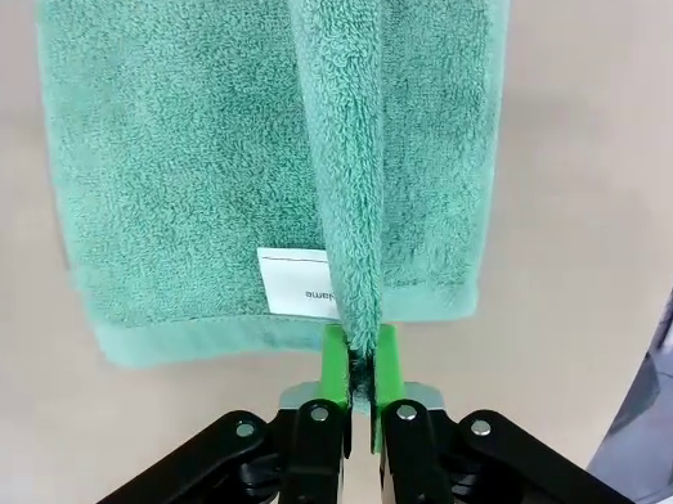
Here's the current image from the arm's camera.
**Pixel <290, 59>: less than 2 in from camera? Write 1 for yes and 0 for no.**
0

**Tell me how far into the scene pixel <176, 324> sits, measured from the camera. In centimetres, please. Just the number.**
20.9

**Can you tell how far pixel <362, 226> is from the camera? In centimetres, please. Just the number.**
13.6

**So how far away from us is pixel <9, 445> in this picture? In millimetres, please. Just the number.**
242

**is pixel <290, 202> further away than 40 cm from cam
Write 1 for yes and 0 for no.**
0

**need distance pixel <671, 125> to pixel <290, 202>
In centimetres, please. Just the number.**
19.3

